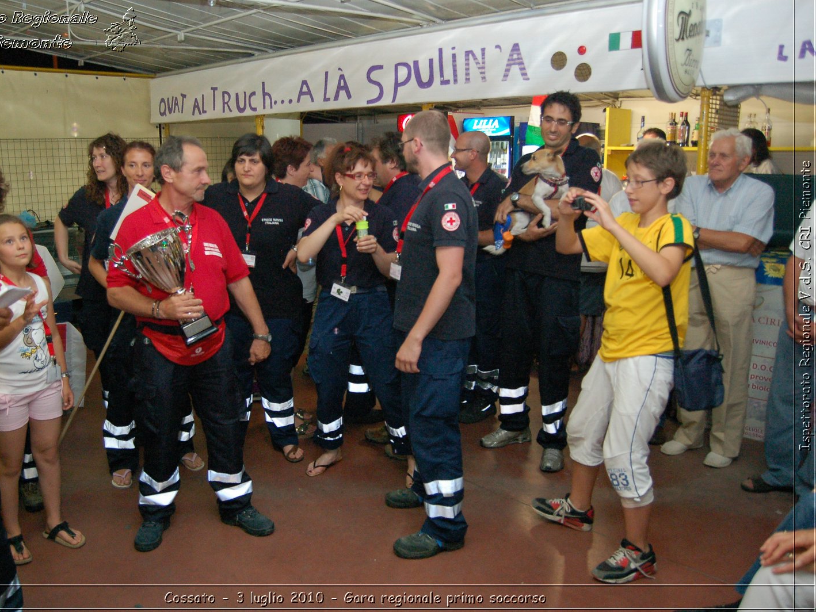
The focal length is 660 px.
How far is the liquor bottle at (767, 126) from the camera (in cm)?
576.0
